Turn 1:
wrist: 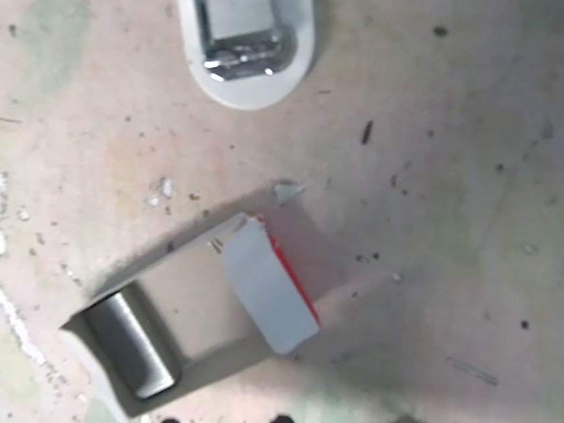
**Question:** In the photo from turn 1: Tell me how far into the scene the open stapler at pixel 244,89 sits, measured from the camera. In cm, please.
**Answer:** Maybe 9.5 centimetres.

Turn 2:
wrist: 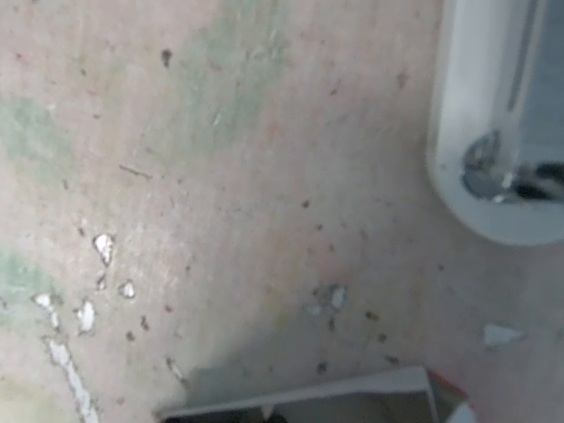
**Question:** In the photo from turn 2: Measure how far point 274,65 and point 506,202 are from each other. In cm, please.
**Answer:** About 4.1 centimetres.

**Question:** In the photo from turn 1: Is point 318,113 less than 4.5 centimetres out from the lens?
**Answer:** no

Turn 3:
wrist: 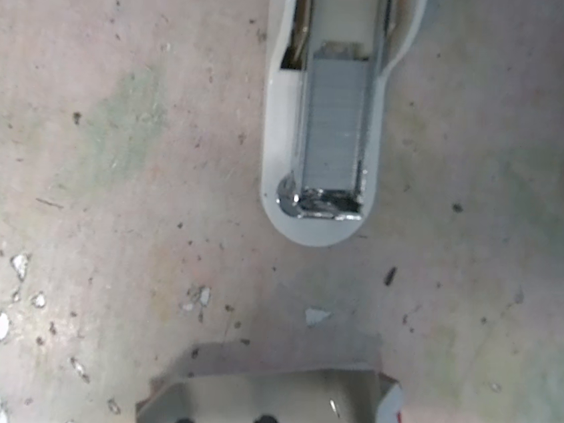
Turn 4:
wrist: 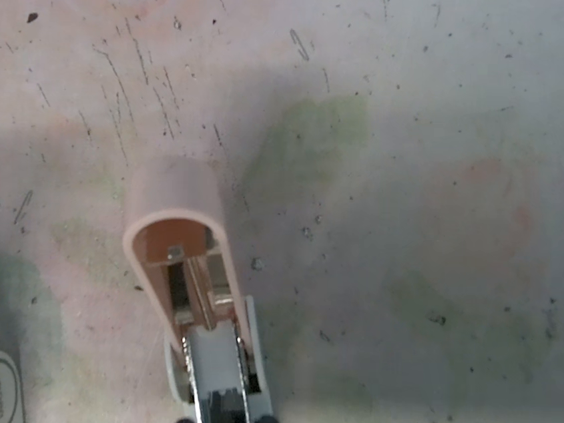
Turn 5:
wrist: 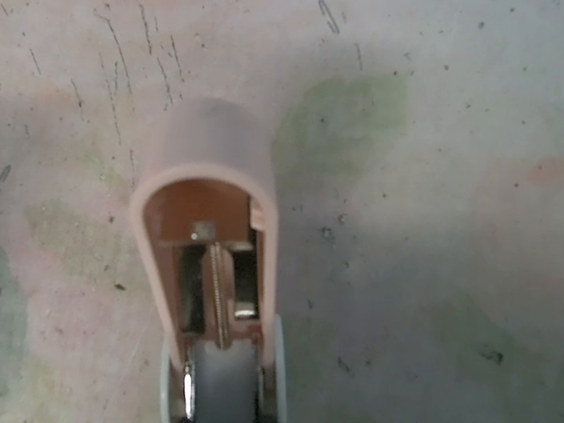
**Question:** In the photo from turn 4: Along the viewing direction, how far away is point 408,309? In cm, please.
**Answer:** Somewhere near 15.8 centimetres.

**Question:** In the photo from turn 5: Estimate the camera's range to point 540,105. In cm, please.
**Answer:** Approximately 13.6 centimetres.

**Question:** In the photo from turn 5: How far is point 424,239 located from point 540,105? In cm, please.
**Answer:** About 4.9 centimetres apart.

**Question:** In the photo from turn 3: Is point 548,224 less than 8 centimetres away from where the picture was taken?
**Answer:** no

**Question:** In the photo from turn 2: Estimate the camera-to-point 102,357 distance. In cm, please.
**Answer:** Roughly 9.6 centimetres.

